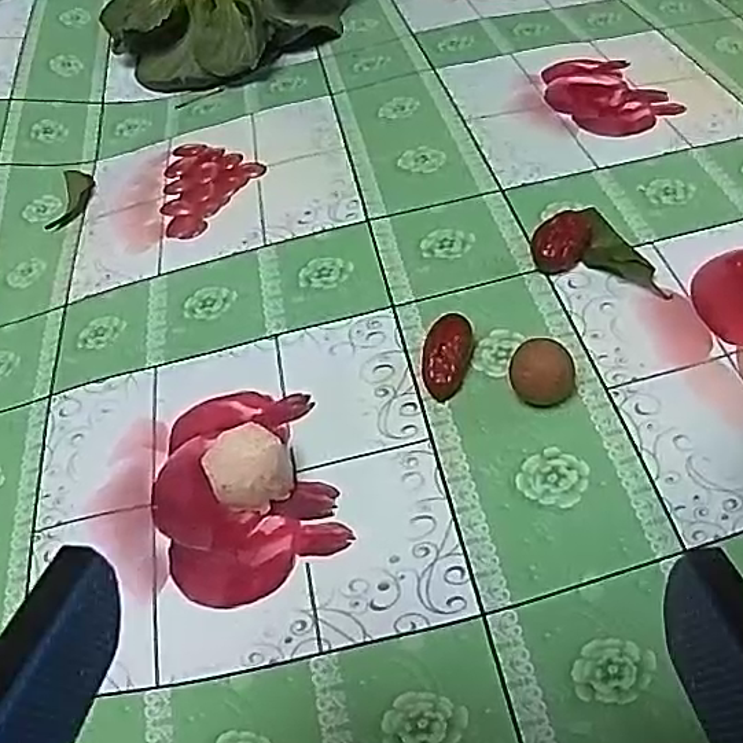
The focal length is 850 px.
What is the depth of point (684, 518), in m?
0.23
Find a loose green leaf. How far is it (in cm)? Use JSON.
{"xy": [618, 258], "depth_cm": 32.0}
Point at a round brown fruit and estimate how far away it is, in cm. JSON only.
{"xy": [543, 370], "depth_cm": 26.6}
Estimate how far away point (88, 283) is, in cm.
37.0
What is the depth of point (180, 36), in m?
0.53
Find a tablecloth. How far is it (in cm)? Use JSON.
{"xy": [539, 721], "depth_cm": 19.8}
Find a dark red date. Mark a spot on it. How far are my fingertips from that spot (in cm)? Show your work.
Where the fingertips would meet: at (390, 552), depth ≈ 13.1 cm
Dark red date: at (447, 355), depth ≈ 28.3 cm
Forward = object depth - fingertip depth = 28.3 - 13.1 = 15.2 cm
Right of the fingertips ≈ 1.8 cm
Down from the fingertips ≈ -2.7 cm
Straight-line distance = sqrt(forward^2 + right^2 + down^2) = sqrt(15.2^2 + 1.8^2 + (-2.7)^2) = 15.5 cm
